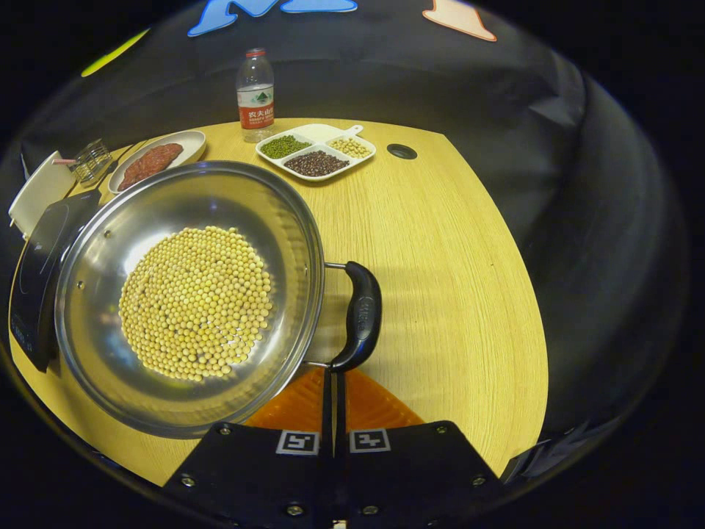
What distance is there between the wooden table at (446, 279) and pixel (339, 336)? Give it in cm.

12.6

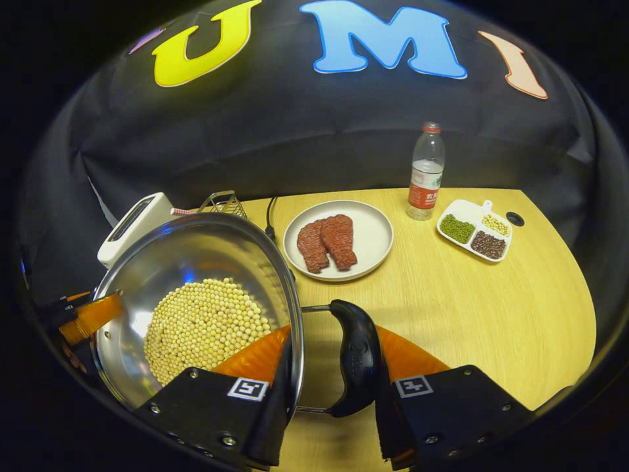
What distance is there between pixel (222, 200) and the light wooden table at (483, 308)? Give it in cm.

64.9

